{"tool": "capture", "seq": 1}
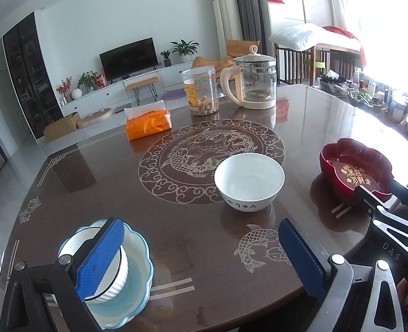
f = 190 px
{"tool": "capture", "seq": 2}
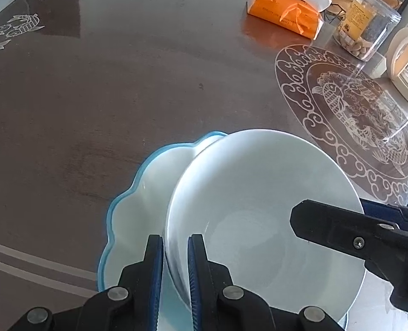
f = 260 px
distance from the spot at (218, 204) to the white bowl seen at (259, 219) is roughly 0.03 m
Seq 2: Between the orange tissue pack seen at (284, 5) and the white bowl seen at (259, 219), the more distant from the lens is the orange tissue pack.
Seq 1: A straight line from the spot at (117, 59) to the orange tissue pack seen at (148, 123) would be 2.59 m long.
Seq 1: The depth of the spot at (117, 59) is 2.33 m.
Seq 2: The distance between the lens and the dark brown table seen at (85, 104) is 0.23 m.
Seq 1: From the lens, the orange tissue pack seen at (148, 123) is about 0.56 m away.
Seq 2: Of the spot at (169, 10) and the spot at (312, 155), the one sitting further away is the spot at (169, 10).
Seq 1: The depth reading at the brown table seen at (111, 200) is 0.37 m.
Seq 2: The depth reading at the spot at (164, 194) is 0.17 m.
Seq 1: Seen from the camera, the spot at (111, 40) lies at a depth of 2.15 m.
